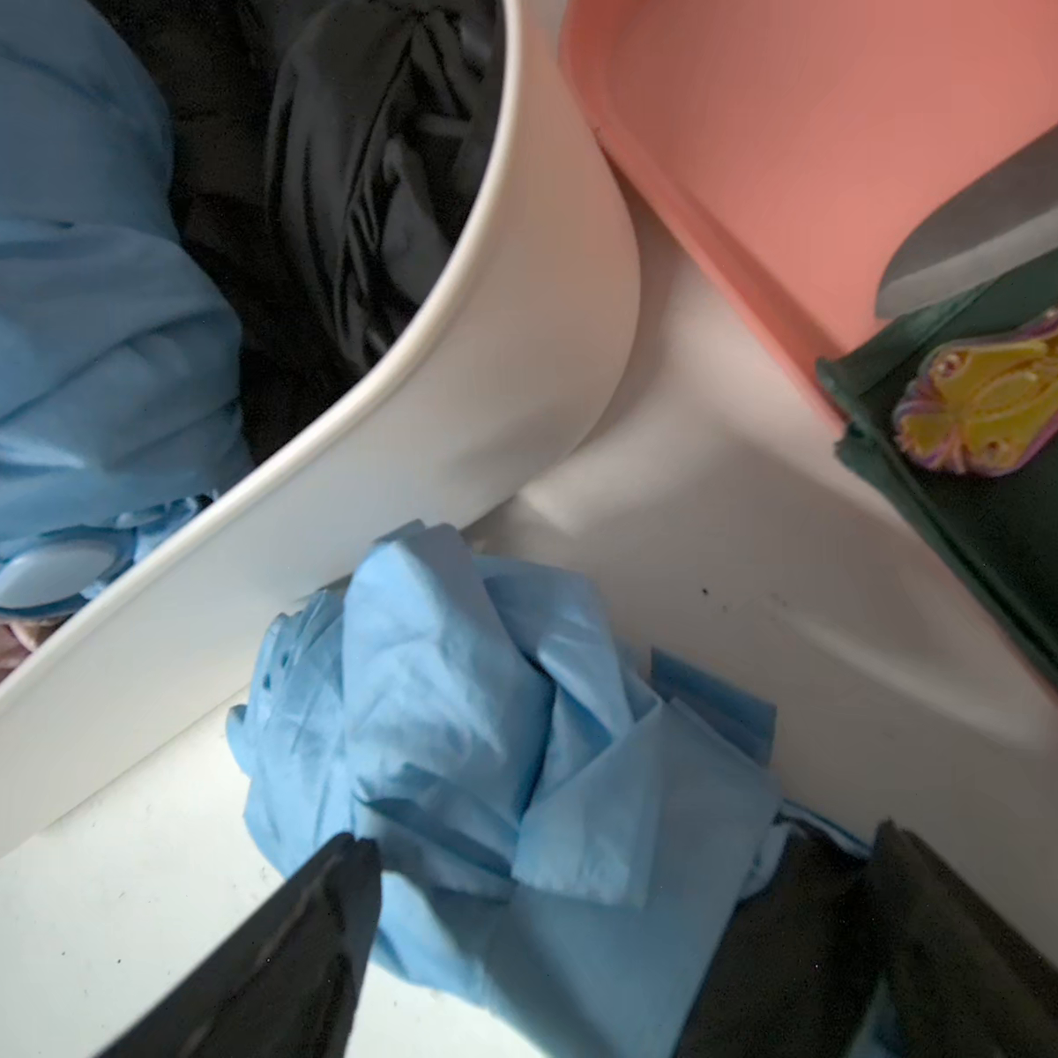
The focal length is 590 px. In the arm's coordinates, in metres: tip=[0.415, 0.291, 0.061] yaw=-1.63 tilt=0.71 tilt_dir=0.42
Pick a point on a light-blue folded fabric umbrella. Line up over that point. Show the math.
Light-blue folded fabric umbrella: at (499, 733)
Spot straight below the gripper: (619, 860)
Gap right in the picture ≈ -0.008 m
Gap up in the picture ≈ 0.021 m
Picture right, in the arm's axes = (cos(yaw), sin(yaw)) = (cos(-1.63), sin(-1.63)) = (-0.059, -0.998)
Picture up, in the arm's axes = (-sin(yaw), cos(yaw)) = (0.998, -0.059)
Move = gap right × picture right + gap up × picture up = -0.008 × (-0.059, -0.998) + 0.021 × (0.998, -0.059) = (0.021, 0.007) m
Goal = tip + move = (0.415, 0.291) + (0.021, 0.007) = (0.436, 0.298) m
Distance to move = √(0.021² + 0.007²) = 0.022 m
Lined up before moving (within 0.02 m)? 0.022 ≥ 0.02, so no
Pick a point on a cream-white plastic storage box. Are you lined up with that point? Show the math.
Cream-white plastic storage box: at (517, 349)
Spot straight below the gripper: (619, 860)
Gap right in the picture ≈ -0.016 m
Gap up in the picture ≈ 0.078 m
Picture right, in the arm's axes = (cos(yaw), sin(yaw)) = (cos(-1.63), sin(-1.63)) = (-0.059, -0.998)
Picture up, in the arm's axes = (-sin(yaw), cos(yaw)) = (0.998, -0.059)
Move = gap right × picture right + gap up × picture up = -0.016 × (-0.059, -0.998) + 0.078 × (0.998, -0.059) = (0.079, 0.011) m
Goal = tip + move = (0.415, 0.291) + (0.079, 0.011) = (0.494, 0.302) m
Distance to move = √(0.079² + 0.011²) = 0.080 m
Lined up (within 0.02 m)? 0.080 ≥ 0.02, so no
